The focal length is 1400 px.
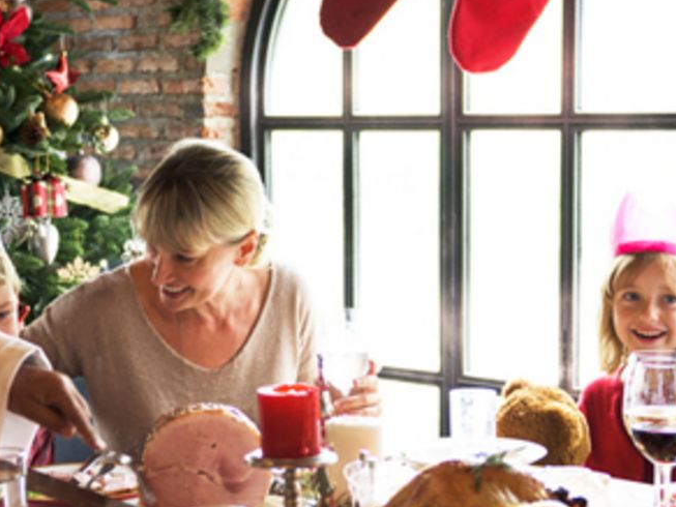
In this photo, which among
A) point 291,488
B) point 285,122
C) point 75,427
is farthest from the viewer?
point 285,122

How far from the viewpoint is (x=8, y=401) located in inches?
82.7

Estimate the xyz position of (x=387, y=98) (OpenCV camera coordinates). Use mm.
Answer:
(168, -526, 4774)

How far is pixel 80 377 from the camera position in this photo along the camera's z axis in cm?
296

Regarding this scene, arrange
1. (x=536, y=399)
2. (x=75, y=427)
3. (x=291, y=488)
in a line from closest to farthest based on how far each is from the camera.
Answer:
(x=291, y=488), (x=75, y=427), (x=536, y=399)

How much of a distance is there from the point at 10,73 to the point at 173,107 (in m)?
0.95

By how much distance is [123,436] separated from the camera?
2.79 meters

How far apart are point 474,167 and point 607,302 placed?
5.33ft

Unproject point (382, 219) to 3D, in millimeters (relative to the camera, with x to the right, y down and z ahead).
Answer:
(153, -116, 4845)

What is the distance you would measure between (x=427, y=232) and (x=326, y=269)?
1.64ft

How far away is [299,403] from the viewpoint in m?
1.66

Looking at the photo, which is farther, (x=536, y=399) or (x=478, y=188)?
(x=478, y=188)

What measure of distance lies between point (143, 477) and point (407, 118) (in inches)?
110

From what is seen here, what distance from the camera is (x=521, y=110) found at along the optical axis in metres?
4.42

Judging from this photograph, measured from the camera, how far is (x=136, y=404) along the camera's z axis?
9.17ft

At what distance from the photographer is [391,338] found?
488 cm

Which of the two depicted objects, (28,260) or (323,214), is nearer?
(28,260)

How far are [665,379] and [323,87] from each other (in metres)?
3.18

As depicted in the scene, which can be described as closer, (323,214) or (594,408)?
(594,408)

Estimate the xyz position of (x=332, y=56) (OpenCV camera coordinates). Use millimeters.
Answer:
(-19, -686, 4883)

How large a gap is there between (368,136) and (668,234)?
6.76 feet

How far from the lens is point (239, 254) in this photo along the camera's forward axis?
2829mm

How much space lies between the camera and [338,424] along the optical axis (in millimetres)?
2047
